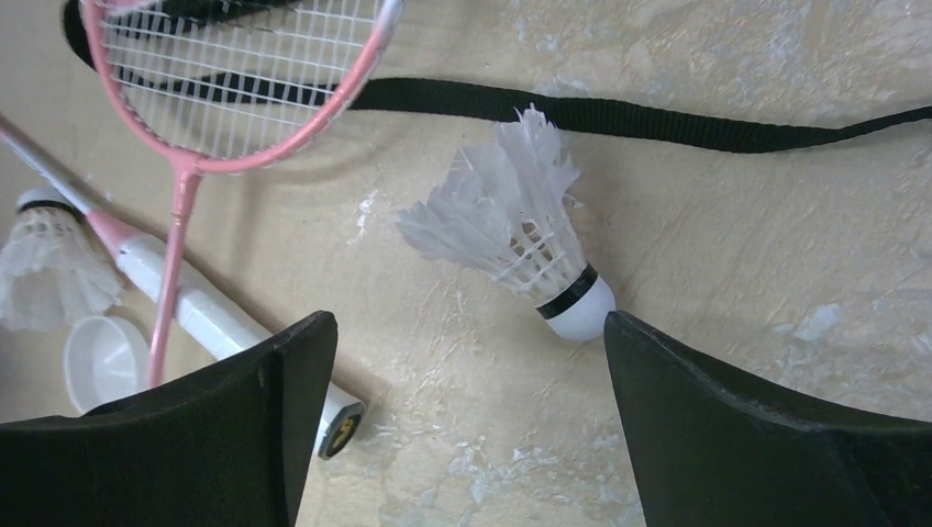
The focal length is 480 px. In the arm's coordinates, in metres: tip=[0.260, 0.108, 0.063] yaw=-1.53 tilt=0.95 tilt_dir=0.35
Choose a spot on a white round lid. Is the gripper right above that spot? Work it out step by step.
White round lid: at (104, 346)
Going straight down, the gripper lands at: (522, 306)
Error right in the image ≈ -0.265 m
Error up in the image ≈ -0.031 m
Image right, in the arm's axes = (cos(yaw), sin(yaw)) = (cos(-1.53), sin(-1.53)) = (0.041, -0.999)
Image up, in the arm's axes = (-sin(yaw), cos(yaw)) = (0.999, 0.041)
Move = error right * image right + error up * image up = -0.265 * (0.041, -0.999) + (-0.031) * (0.999, 0.041) = (-0.042, 0.263) m
New position = tip + move = (0.260, 0.108) + (-0.042, 0.263) = (0.218, 0.371) m
Length of the move = sqrt((-0.042)^2 + 0.263^2) = 0.266 m
Lined up (within 0.02 m)? 0.266 >= 0.02, so no
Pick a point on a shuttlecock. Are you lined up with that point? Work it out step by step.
Shuttlecock: at (59, 282)
Going straight down, the gripper lands at: (522, 306)
Error right in the image ≈ -0.290 m
Error up in the image ≈ 0.009 m
Image right, in the arm's axes = (cos(yaw), sin(yaw)) = (cos(-1.53), sin(-1.53)) = (0.041, -0.999)
Image up, in the arm's axes = (-sin(yaw), cos(yaw)) = (0.999, 0.041)
Move = error right * image right + error up * image up = -0.290 * (0.041, -0.999) + 0.009 * (0.999, 0.041) = (-0.003, 0.290) m
New position = tip + move = (0.260, 0.108) + (-0.003, 0.290) = (0.257, 0.398) m
Length of the move = sqrt((-0.003)^2 + 0.290^2) = 0.290 m
Lined up (within 0.02 m)? 0.290 >= 0.02, so no
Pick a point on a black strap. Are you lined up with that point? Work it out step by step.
Black strap: at (419, 96)
Going straight down, the gripper lands at: (522, 306)
Error right in the image ≈ -0.041 m
Error up in the image ≈ 0.090 m
Image right, in the arm's axes = (cos(yaw), sin(yaw)) = (cos(-1.53), sin(-1.53)) = (0.041, -0.999)
Image up, in the arm's axes = (-sin(yaw), cos(yaw)) = (0.999, 0.041)
Move = error right * image right + error up * image up = -0.041 * (0.041, -0.999) + 0.090 * (0.999, 0.041) = (0.088, 0.045) m
New position = tip + move = (0.260, 0.108) + (0.088, 0.045) = (0.348, 0.153) m
Length of the move = sqrt(0.088^2 + 0.045^2) = 0.099 m
Lined up (within 0.02 m)? 0.099 >= 0.02, so no
